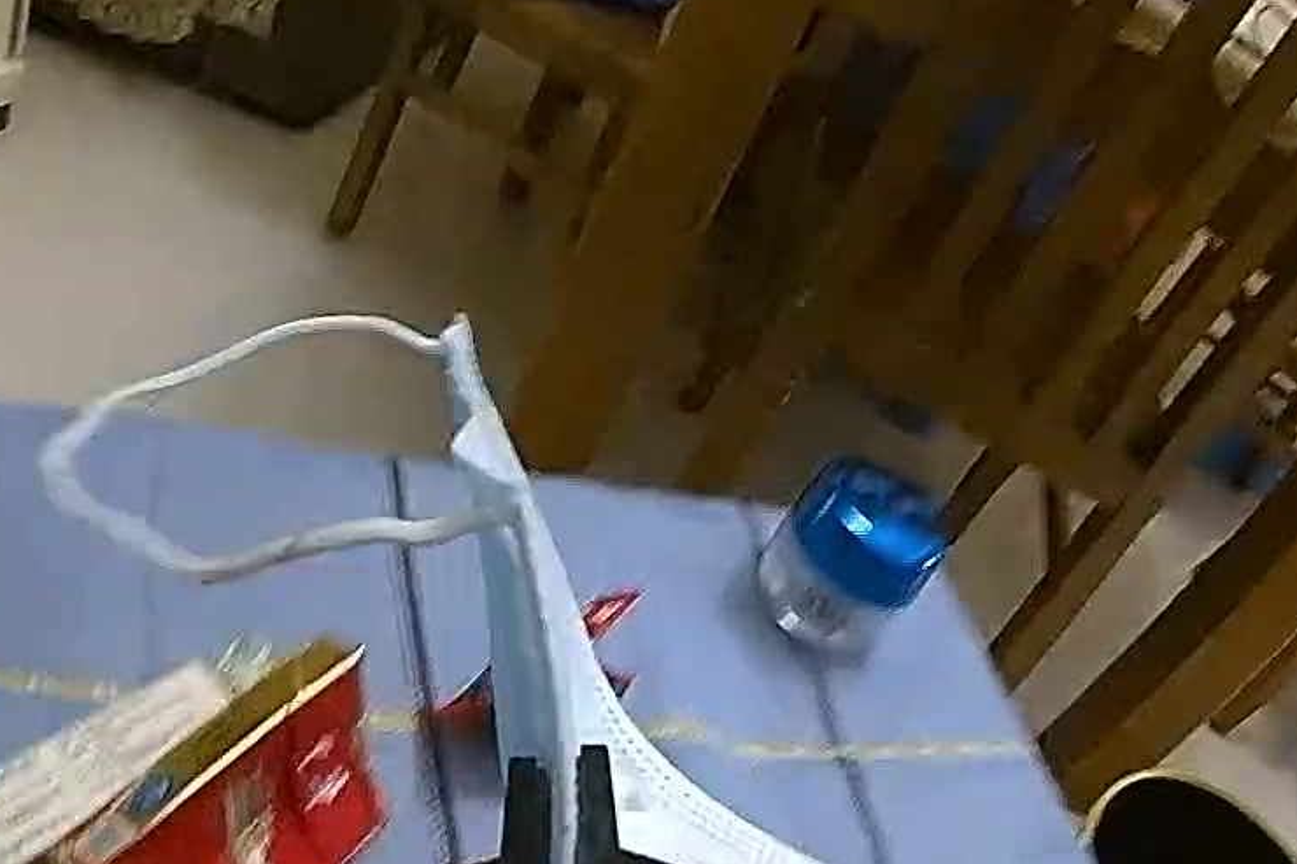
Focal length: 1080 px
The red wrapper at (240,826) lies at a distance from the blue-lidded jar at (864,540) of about 25.9 cm.
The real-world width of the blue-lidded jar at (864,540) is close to 8.2 cm.
